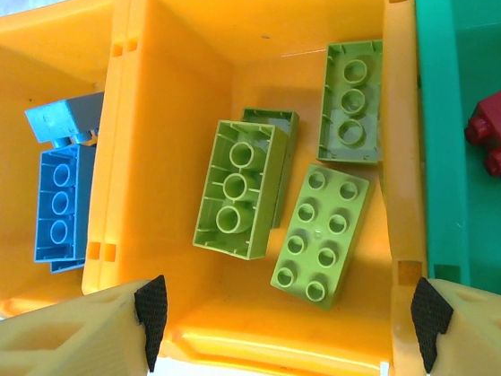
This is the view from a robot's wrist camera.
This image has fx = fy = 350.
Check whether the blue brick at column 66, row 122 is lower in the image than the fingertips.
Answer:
No
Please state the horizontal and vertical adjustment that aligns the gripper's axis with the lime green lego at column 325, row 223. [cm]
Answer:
1.8 centimetres to the right, then 2.6 centimetres down
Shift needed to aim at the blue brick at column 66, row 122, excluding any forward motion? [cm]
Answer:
12.1 centimetres to the left, then 0.9 centimetres up
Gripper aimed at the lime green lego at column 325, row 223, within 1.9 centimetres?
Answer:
No
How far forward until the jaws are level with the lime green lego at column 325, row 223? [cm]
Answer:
7.0 centimetres
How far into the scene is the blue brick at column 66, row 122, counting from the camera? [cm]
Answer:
19.2 centimetres
